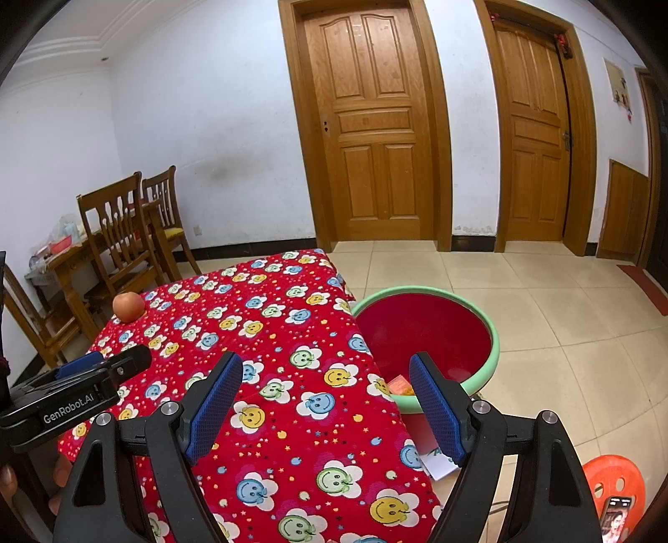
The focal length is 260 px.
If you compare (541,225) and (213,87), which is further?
(541,225)

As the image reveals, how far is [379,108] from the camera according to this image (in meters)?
1.466

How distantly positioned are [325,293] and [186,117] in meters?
2.081

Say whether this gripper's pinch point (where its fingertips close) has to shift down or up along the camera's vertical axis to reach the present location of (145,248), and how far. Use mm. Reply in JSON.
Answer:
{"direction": "up", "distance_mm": 242}

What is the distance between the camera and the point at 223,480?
0.173 m

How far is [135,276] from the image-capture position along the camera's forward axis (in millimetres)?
1083

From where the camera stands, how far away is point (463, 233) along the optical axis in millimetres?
1609

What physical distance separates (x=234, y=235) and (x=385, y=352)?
187.0cm

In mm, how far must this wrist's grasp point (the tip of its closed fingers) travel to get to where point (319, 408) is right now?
138

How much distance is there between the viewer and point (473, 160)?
1326mm

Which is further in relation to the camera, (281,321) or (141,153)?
(141,153)

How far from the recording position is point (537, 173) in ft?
4.505

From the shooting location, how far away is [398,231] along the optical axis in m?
1.920

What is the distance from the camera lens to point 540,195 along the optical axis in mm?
1455

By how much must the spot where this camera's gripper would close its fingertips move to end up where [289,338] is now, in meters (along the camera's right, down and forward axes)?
(-0.053, 0.034, 0.210)

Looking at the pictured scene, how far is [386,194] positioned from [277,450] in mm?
1866

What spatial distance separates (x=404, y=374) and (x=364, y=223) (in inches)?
62.40

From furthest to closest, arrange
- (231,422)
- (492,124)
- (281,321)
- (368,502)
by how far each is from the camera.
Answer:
(492,124), (281,321), (231,422), (368,502)

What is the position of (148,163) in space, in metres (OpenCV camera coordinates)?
(-1.679, -1.145, 1.769)

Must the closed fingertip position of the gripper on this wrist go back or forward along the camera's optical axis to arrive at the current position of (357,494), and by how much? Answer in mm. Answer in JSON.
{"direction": "forward", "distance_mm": 28}

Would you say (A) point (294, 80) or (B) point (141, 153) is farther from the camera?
(B) point (141, 153)

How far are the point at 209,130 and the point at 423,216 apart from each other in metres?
1.781

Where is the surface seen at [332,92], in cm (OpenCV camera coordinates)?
(2.6, -137.8, 145.8)

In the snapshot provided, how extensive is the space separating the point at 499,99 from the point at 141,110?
113.43 inches

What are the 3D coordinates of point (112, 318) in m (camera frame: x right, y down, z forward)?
(-0.530, 0.080, 0.465)

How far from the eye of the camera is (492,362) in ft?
0.866

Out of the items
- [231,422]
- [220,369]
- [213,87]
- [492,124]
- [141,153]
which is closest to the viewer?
[220,369]
